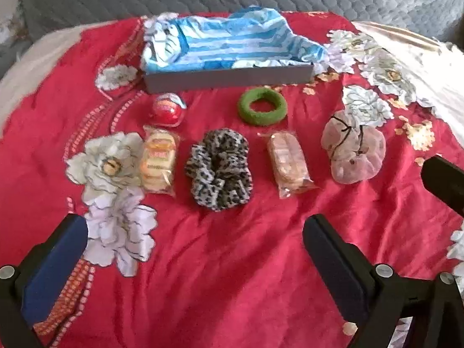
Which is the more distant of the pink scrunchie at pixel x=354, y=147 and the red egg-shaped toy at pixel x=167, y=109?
The red egg-shaped toy is more distant.
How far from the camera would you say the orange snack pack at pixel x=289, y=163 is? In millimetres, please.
About 286 millimetres.
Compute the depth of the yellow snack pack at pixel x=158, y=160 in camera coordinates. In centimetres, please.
Depth: 30.3 centimetres.
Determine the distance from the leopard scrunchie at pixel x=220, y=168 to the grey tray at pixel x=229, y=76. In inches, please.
7.5 inches or so.
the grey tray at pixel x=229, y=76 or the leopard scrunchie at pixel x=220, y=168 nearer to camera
The leopard scrunchie sits closer.
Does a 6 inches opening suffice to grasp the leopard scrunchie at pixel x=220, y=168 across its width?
yep
